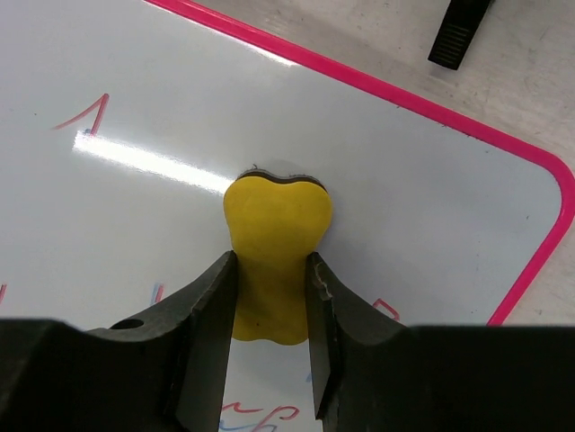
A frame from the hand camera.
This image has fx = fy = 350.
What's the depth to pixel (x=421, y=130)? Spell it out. One hundred fifty-four millimetres.
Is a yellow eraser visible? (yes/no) Yes.
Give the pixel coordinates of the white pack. No white pack in view.
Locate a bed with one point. No bed visible.
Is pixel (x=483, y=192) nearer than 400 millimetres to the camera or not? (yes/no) Yes.
